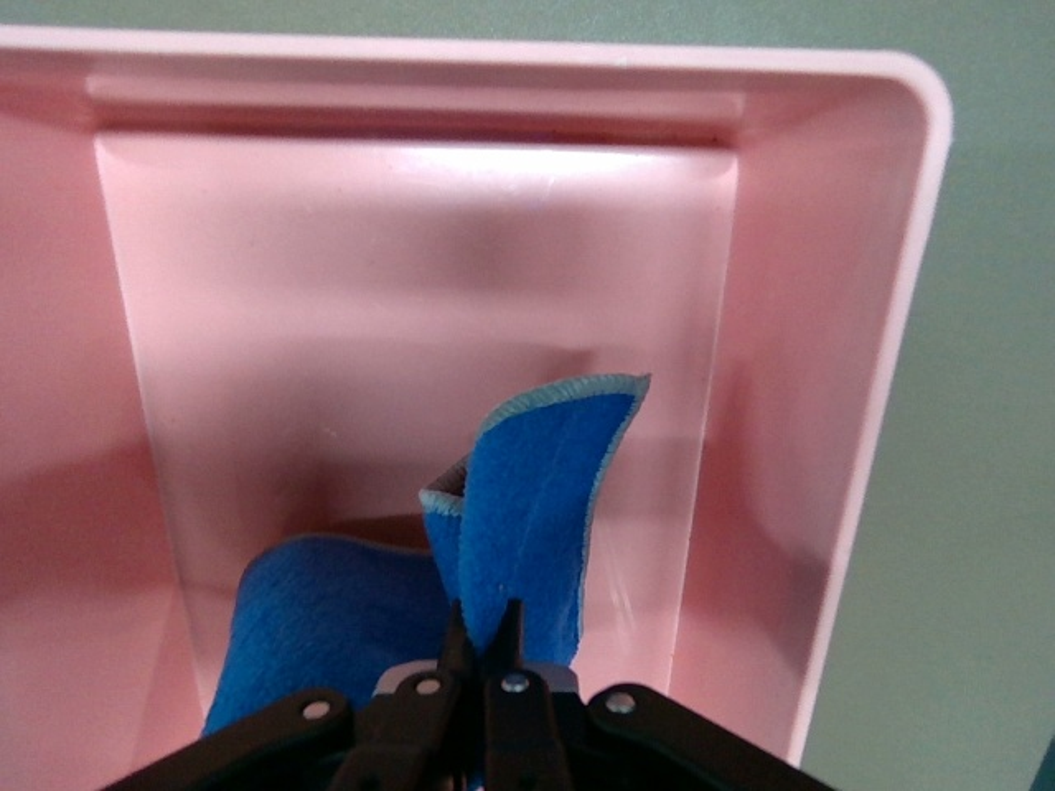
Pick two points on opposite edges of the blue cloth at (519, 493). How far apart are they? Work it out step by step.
Physical size ≈ 6.1 cm
Edges: (478, 648), (549, 384)
Size in the image = √((549 - 478)² + (648 - 384)²) = 273 px
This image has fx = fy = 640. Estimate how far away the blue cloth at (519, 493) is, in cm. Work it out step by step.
Distance from the camera = focal length · physical size / size in the image = 640 · 6.1 / 273 = 14.3 cm
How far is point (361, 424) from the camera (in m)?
0.251
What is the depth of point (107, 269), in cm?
22.6
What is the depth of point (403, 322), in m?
0.236
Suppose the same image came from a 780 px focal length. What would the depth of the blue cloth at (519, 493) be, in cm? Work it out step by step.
Distance from the camera = focal length · physical size / size in the image = 780 · 6.1 / 273 = 17.4 cm
